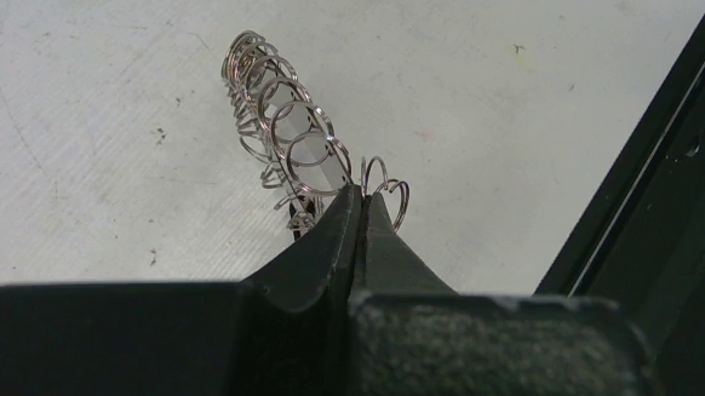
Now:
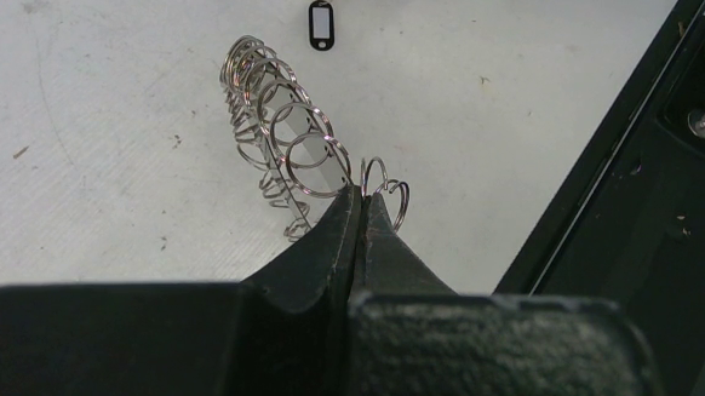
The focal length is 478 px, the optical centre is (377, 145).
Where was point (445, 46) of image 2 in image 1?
[472, 8]
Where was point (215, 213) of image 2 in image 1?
[210, 220]
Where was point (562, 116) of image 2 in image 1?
[610, 90]
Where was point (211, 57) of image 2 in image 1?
[195, 31]
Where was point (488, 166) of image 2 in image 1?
[524, 153]
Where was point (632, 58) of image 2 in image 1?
[692, 16]
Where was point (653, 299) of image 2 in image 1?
out of view
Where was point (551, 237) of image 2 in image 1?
[596, 233]
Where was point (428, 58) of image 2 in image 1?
[452, 24]
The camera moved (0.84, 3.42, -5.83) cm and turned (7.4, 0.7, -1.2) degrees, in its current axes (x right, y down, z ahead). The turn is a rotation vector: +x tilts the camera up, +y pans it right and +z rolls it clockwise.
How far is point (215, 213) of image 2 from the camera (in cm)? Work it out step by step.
In image 1: (210, 220)
Lens distortion: small
Corrected for the turn = (210, 220) rotated by (-7.4, -0.7, 1.2) degrees = (196, 282)
Disparity in y = 282 - 213 = 69 px
Pixels from centre = 282 - 145 = 137 px
Depth = (focal length · move down - pixels from centre · move ahead) / disparity = (478 · 3.42 - 137 · (-5.83)) / 69 = (1634.76 - (-798.71)) / 69 = 2433.47 / 69 = 35.3 cm
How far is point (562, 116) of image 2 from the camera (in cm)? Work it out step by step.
In image 1: (610, 90)
Lens distortion: small
Corrected for the turn = (610, 90) rotated by (-7.4, -0.7, 1.2) degrees = (602, 157)
Disparity in y = 157 - 116 = 41 px
Pixels from centre = 157 - 145 = 12 px
Depth = (focal length · move down - pixels from centre · move ahead) / disparity = (478 · 3.42 - 12 · (-5.83)) / 41 = (1634.76 - (-69.96)) / 41 = 1704.72 / 41 = 41.6 cm
